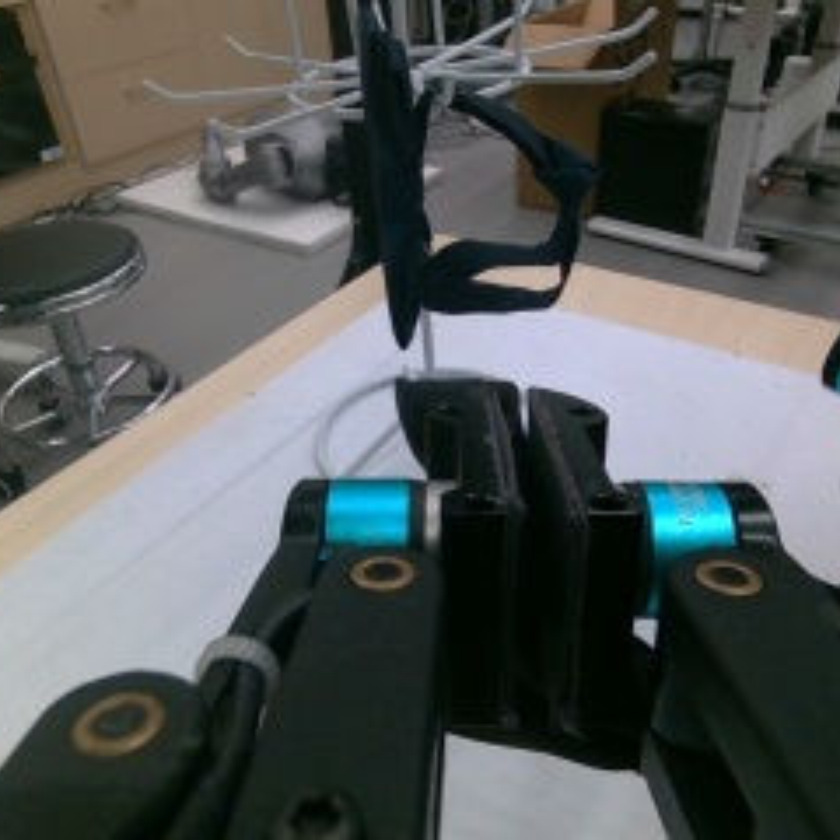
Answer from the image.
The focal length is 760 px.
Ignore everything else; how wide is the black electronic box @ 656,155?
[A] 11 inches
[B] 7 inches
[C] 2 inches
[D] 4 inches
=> A
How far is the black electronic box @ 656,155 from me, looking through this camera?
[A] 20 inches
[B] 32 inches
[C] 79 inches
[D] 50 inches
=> C
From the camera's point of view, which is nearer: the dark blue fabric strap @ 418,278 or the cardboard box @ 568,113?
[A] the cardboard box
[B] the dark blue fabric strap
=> B
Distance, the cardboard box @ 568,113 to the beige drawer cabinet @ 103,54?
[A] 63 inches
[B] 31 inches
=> A
